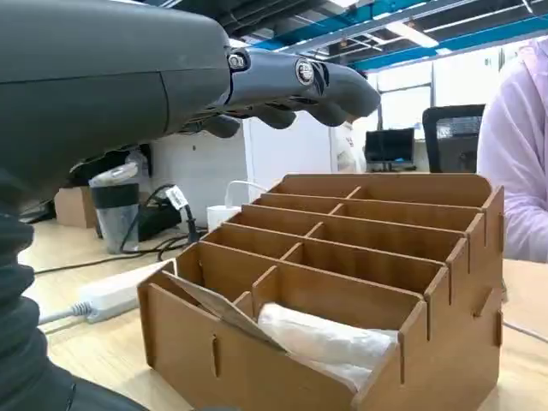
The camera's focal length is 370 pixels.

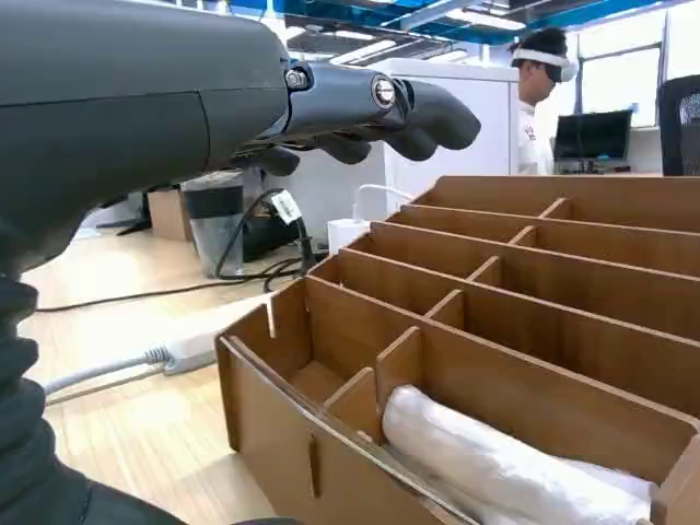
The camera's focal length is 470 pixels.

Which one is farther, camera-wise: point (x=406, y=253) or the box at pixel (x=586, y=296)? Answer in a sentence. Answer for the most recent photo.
That would be point (x=406, y=253).
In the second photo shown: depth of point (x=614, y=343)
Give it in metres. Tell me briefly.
0.136m.
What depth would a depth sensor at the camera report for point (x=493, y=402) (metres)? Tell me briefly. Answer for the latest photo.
0.151m.
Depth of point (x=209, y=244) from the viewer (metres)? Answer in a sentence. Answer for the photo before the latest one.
Point (x=209, y=244) sits about 0.285m away.
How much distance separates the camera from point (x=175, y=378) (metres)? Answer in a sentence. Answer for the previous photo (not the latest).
It's 0.242m away.
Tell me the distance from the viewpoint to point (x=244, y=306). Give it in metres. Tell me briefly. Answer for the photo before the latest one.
Around 0.210m.
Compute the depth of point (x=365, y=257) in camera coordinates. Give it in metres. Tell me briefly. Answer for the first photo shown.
Estimated at 0.200m.
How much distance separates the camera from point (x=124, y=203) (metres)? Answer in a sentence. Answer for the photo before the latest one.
The camera is 0.604m from point (x=124, y=203).
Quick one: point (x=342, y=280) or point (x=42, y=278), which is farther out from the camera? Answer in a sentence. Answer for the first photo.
It's point (x=42, y=278).
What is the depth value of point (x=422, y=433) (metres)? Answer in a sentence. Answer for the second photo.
The depth is 0.152m.
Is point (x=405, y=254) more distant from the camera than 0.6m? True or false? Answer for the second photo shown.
False
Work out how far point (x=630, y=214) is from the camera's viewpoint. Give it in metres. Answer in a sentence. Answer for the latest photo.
That's 0.196m.
